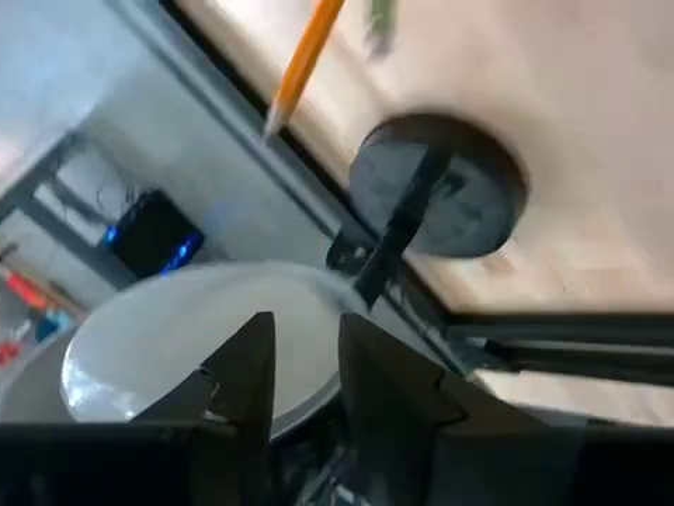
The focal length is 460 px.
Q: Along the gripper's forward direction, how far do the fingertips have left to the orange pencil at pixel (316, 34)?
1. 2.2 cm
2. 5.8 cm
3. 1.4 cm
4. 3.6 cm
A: 2
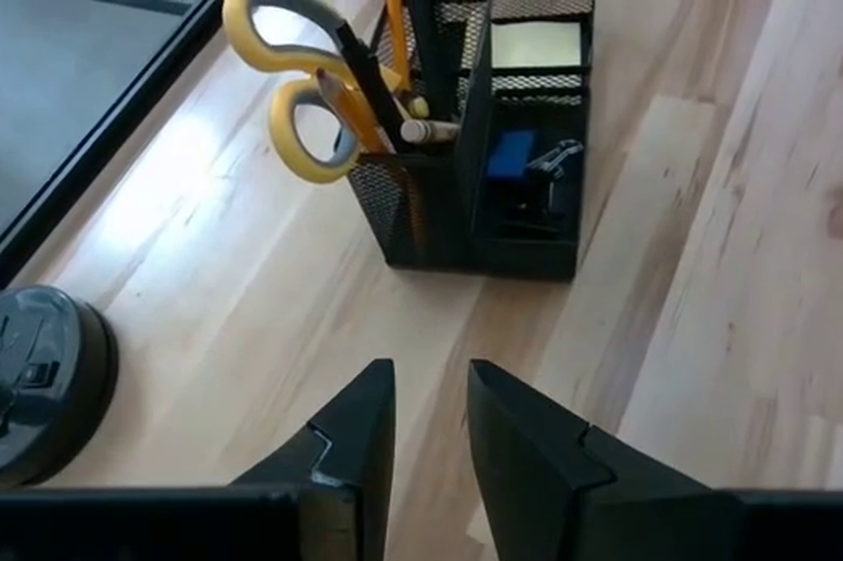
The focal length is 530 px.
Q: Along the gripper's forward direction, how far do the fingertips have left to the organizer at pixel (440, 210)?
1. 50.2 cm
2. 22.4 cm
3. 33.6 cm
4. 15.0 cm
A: 4
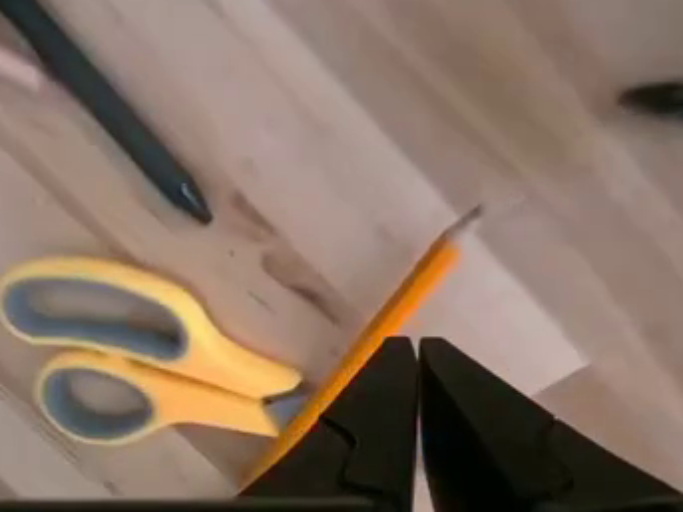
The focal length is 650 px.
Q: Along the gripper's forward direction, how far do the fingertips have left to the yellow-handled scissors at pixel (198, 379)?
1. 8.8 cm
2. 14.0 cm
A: 1
